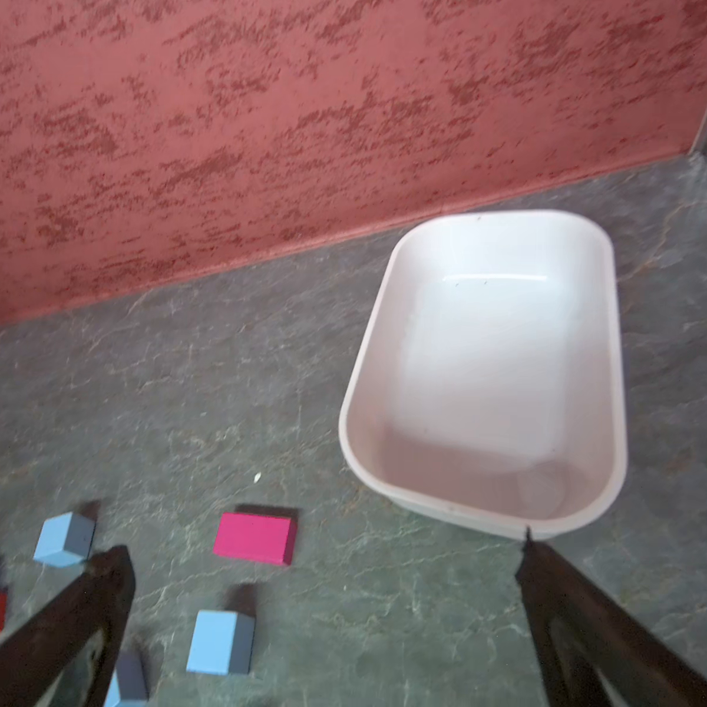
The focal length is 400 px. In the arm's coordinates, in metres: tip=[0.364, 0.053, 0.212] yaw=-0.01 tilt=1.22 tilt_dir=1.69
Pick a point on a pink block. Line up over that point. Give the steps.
Pink block: at (253, 538)
Spot straight below the gripper: (435, 668)
Offset right in the image ≈ -0.119 m
Offset up in the image ≈ 0.075 m
Image right, in the arm's axes = (cos(yaw), sin(yaw)) = (cos(-0.01), sin(-0.01)) = (1.000, -0.010)
Image up, in the arm's axes = (-sin(yaw), cos(yaw)) = (0.010, 1.000)
Move = offset right × image right + offset up × image up = -0.119 × (1.000, -0.010) + 0.075 × (0.010, 1.000) = (-0.118, 0.076) m
Target = tip + move = (0.364, 0.053) + (-0.118, 0.076) = (0.246, 0.129) m
Length of the move = √((-0.118)² + 0.076²) = 0.140 m
Lined up before moving (within 0.02 m)? 0.140 ≥ 0.02, so no
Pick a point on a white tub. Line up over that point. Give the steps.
White tub: at (486, 368)
Spot straight below the gripper: (435, 668)
Offset right in the image ≈ 0.078 m
Offset up in the image ≈ 0.187 m
Image right, in the arm's axes = (cos(yaw), sin(yaw)) = (cos(-0.01), sin(-0.01)) = (1.000, -0.010)
Image up, in the arm's axes = (-sin(yaw), cos(yaw)) = (0.010, 1.000)
Move = offset right × image right + offset up × image up = 0.078 × (1.000, -0.010) + 0.187 × (0.010, 1.000) = (0.080, 0.186) m
Target = tip + move = (0.364, 0.053) + (0.080, 0.186) = (0.444, 0.239) m
Length of the move = √(0.080² + 0.186²) = 0.202 m
Lined up before moving (within 0.02 m)? 0.202 ≥ 0.02, so no
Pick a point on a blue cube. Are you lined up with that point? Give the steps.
Blue cube: at (221, 643)
Spot straight below the gripper: (435, 668)
Offset right in the image ≈ -0.127 m
Offset up in the image ≈ 0.013 m
Image right, in the arm's axes = (cos(yaw), sin(yaw)) = (cos(-0.01), sin(-0.01)) = (1.000, -0.010)
Image up, in the arm's axes = (-sin(yaw), cos(yaw)) = (0.010, 1.000)
Move = offset right × image right + offset up × image up = -0.127 × (1.000, -0.010) + 0.013 × (0.010, 1.000) = (-0.127, 0.014) m
Target = tip + move = (0.364, 0.053) + (-0.127, 0.014) = (0.237, 0.067) m
Length of the move = √((-0.127)² + 0.014²) = 0.128 m
Lined up (within 0.02 m)? 0.128 ≥ 0.02, so no
